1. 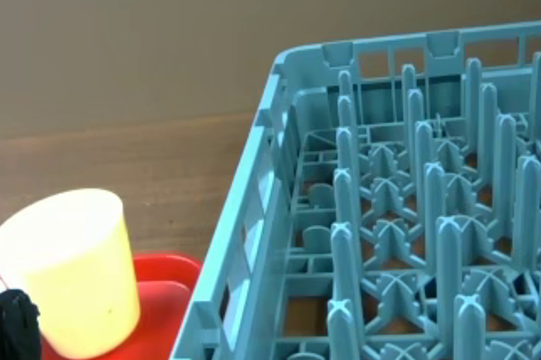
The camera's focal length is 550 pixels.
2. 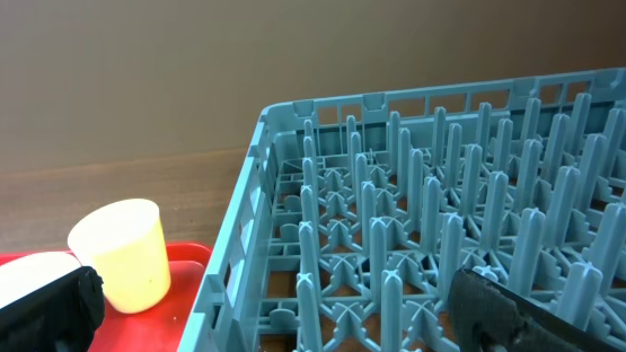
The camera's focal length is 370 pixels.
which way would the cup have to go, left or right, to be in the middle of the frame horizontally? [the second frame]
right
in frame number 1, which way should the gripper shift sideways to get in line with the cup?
left
